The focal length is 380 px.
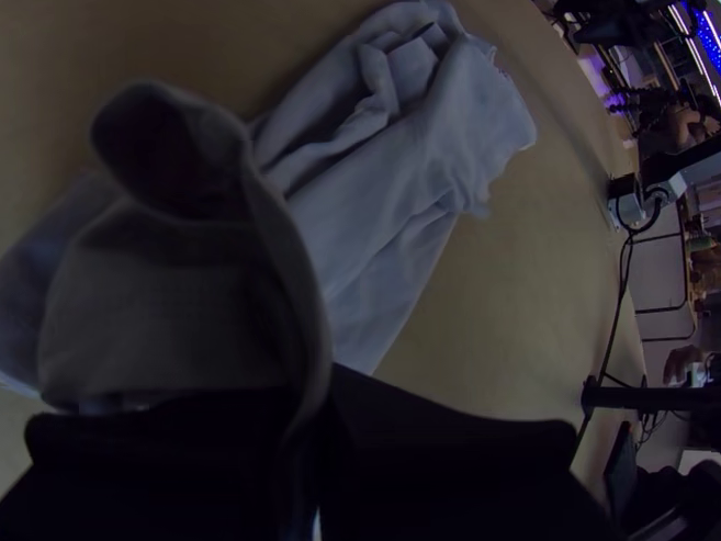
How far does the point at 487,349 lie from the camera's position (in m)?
0.32

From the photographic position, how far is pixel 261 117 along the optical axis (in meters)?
0.22

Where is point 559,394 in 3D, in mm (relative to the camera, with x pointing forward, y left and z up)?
(384, -237, -143)

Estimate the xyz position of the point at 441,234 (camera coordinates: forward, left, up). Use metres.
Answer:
(0.274, -0.060, 0.026)

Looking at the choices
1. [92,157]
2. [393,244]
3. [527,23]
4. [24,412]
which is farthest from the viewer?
[527,23]

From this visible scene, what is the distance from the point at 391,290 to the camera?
24.7 centimetres

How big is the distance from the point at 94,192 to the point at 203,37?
0.14 metres

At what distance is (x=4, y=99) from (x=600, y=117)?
2.999ft

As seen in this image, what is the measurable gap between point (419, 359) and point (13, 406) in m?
0.27

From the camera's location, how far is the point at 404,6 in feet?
0.98

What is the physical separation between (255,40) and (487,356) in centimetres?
31.9

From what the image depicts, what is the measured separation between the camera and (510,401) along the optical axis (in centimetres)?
33.0

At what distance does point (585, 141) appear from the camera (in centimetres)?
54.1

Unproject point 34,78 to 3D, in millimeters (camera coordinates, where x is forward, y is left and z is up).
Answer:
(149, 199, 125)

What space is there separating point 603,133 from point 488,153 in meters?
0.53

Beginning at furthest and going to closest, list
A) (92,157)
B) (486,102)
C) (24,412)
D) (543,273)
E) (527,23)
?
(527,23)
(543,273)
(486,102)
(92,157)
(24,412)

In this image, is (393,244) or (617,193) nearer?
(393,244)

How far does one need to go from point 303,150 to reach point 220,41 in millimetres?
114

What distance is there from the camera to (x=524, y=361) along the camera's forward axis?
1.138 feet

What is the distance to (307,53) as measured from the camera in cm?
25.9

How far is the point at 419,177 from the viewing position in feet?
0.82

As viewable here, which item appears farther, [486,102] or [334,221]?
[486,102]
